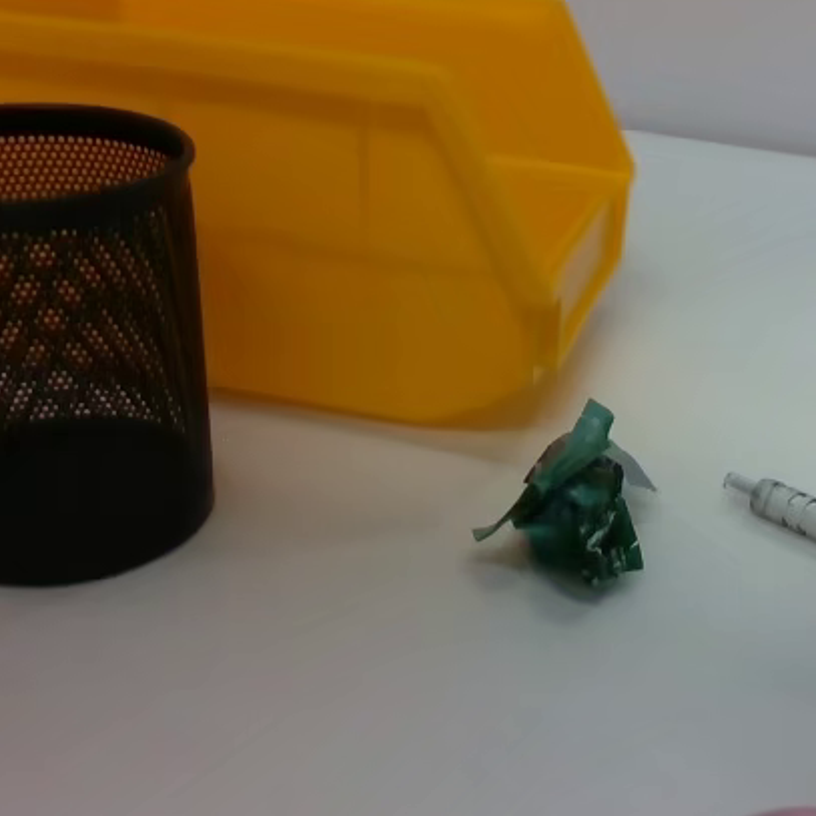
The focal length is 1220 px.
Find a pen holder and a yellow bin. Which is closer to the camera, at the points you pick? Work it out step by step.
Pen holder: pixel (57, 369), depth ≈ 29.8 cm
Yellow bin: pixel (414, 177), depth ≈ 35.5 cm
Depths: 29.8 < 35.5
Answer: pen holder
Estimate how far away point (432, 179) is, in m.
0.353
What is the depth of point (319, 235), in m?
0.373
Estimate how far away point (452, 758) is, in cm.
27.3
